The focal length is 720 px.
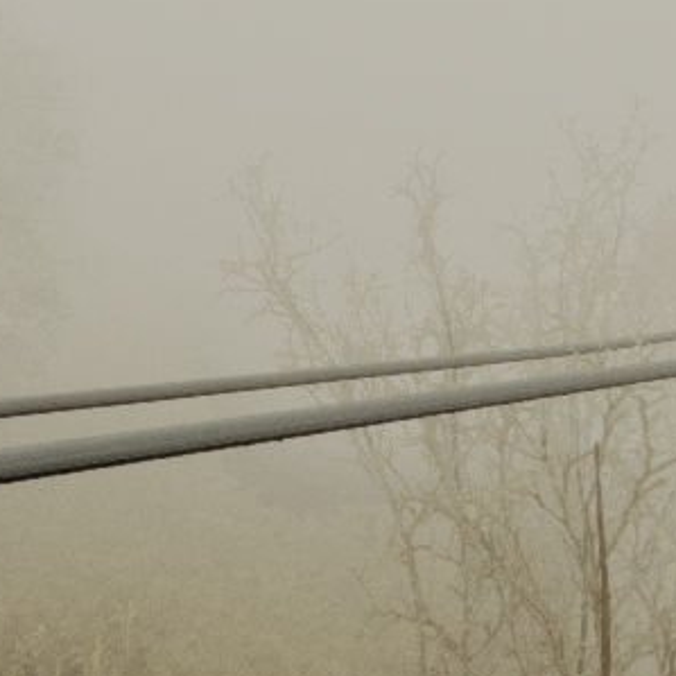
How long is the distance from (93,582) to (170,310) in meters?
34.3

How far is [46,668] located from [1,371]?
17940mm

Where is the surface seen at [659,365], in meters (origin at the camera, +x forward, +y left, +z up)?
(2.82, -1.16, -0.12)

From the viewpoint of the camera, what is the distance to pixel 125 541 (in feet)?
69.2

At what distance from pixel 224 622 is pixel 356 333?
114ft

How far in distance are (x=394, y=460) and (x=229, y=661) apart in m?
14.8

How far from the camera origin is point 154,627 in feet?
56.9

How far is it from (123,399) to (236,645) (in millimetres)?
15759

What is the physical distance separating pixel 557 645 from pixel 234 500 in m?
20.4

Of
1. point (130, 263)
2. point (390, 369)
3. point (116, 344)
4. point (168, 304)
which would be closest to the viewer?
point (390, 369)

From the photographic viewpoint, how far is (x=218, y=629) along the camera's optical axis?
705 inches

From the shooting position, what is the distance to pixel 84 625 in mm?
17152

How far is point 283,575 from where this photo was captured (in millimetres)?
20707

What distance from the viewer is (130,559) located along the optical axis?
785 inches

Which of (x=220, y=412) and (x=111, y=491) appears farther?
(x=220, y=412)

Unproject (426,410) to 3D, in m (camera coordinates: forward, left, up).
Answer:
(2.05, -0.23, -0.21)

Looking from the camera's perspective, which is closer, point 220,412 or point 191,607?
point 191,607

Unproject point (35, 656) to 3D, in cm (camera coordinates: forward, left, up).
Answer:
(1527, 691, -727)

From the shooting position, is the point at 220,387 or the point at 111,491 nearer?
the point at 220,387

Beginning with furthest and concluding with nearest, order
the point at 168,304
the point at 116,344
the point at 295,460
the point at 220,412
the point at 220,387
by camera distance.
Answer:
the point at 168,304
the point at 116,344
the point at 220,412
the point at 295,460
the point at 220,387
